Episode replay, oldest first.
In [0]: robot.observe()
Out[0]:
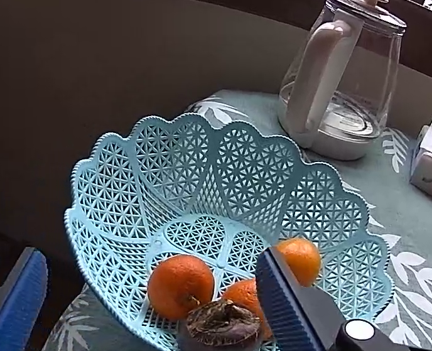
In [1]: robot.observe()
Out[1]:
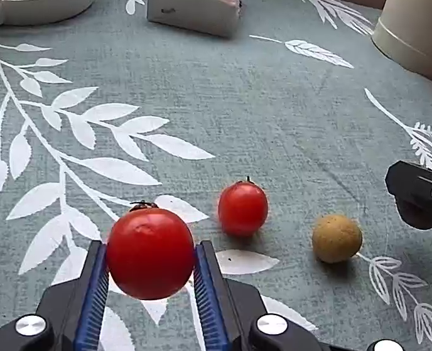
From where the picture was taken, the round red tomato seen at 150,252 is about 108 millimetres away.
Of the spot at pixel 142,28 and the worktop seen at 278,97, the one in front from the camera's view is the worktop seen at 278,97.
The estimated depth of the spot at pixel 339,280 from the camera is 200 millimetres.
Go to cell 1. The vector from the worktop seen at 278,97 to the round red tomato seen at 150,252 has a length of 228 millimetres.
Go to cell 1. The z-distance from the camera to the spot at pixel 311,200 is 239 millimetres.
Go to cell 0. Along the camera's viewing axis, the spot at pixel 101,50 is 699 millimetres out.
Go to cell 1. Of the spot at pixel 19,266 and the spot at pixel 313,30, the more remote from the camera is the spot at pixel 313,30.
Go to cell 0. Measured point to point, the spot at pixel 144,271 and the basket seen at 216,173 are 108 millimetres apart.
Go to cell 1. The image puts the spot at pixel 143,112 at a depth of 263 millimetres.
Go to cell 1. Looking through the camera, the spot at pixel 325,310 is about 186 millimetres away.
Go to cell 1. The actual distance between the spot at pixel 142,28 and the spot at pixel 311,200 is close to 237 millimetres.
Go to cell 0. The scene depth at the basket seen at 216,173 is 321 millimetres.
